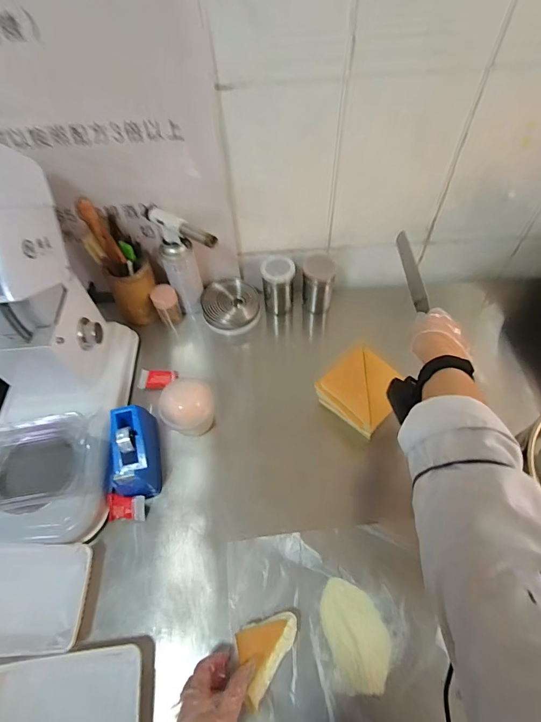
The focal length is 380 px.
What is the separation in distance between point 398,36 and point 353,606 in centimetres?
76.4

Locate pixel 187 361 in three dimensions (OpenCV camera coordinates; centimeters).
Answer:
(-22.8, 0.2, 103.8)

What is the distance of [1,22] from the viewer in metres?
0.472

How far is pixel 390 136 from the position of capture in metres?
0.603

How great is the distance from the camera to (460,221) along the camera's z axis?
0.735 metres

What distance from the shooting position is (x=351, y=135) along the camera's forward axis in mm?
597

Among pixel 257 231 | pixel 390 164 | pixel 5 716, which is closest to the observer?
pixel 5 716

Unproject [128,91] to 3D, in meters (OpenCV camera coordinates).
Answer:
(-0.201, -0.382, 0.536)

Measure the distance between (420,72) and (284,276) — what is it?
36.5 cm

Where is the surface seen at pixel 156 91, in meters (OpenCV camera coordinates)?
(-0.162, -0.382, 0.537)

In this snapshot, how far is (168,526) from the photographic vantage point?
0.598m

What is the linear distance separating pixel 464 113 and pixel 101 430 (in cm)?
77.5

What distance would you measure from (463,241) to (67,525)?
0.877 meters

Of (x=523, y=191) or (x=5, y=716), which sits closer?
(x=5, y=716)

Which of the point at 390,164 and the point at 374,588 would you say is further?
the point at 390,164

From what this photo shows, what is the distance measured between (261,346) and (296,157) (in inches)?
17.15

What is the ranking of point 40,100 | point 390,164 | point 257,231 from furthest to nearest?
point 257,231 > point 390,164 > point 40,100

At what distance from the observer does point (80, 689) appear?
46.6 centimetres

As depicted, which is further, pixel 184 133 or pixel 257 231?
pixel 257 231

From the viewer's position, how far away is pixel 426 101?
0.558m

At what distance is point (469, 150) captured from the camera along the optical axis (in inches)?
24.50

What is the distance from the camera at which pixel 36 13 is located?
468 millimetres

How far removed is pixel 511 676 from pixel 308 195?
671 millimetres
